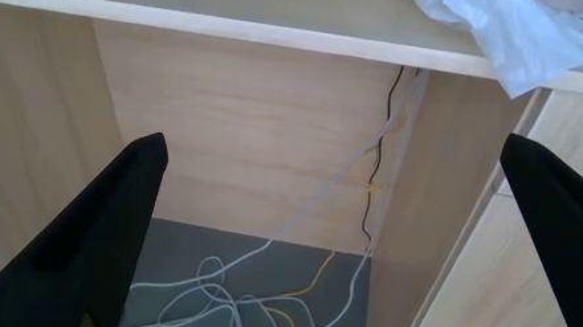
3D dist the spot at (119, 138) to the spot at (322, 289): 69.4cm
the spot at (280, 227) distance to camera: 132.0cm
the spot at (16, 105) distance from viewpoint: 82.4cm
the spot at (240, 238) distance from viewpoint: 135.1cm
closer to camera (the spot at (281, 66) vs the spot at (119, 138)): The spot at (281, 66)
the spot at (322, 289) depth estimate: 124.5cm
